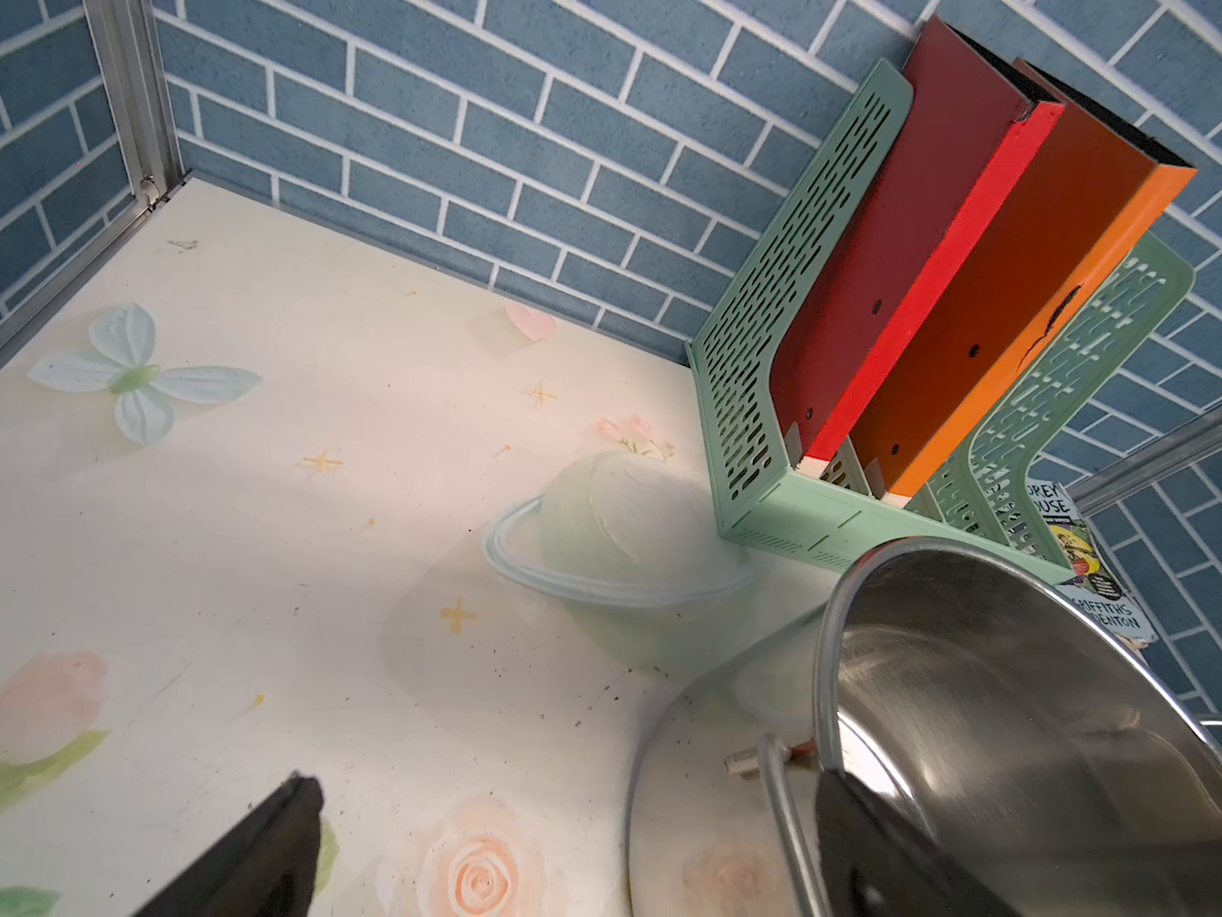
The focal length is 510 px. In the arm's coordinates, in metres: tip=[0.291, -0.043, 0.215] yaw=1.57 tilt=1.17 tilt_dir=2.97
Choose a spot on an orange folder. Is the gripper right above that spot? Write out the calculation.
Orange folder: at (1101, 179)
Where the gripper would land: (403, 868)
Offset right in the image ≈ 0.270 m
Offset up in the image ≈ 0.274 m
Image right, in the arm's axes = (cos(yaw), sin(yaw)) = (cos(1.57), sin(1.57)) = (0.001, 1.000)
Image up, in the arm's axes = (-sin(yaw), cos(yaw)) = (-1.000, 0.001)
Move = offset right · image right + offset up · image up = 0.270 · (0.001, 1.000) + 0.274 · (-1.000, 0.001) = (-0.274, 0.270) m
New position = tip + move = (0.291, -0.043) + (-0.274, 0.270) = (0.017, 0.227) m
Length of the move = √((-0.274)² + 0.270²) = 0.385 m
Lined up (within 0.02 m)? 0.385 ≥ 0.02, so no
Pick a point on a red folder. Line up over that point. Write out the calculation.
Red folder: at (984, 116)
Where the gripper would land: (403, 868)
Offset right in the image ≈ 0.196 m
Offset up in the image ≈ 0.288 m
Image right, in the arm's axes = (cos(yaw), sin(yaw)) = (cos(1.57), sin(1.57)) = (0.001, 1.000)
Image up, in the arm's axes = (-sin(yaw), cos(yaw)) = (-1.000, 0.001)
Move = offset right · image right + offset up · image up = 0.196 · (0.001, 1.000) + 0.288 · (-1.000, 0.001) = (-0.288, 0.196) m
New position = tip + move = (0.291, -0.043) + (-0.288, 0.196) = (0.003, 0.153) m
Length of the move = √((-0.288)² + 0.196²) = 0.348 m
Lined up before moving (within 0.02 m)? 0.348 ≥ 0.02, so no
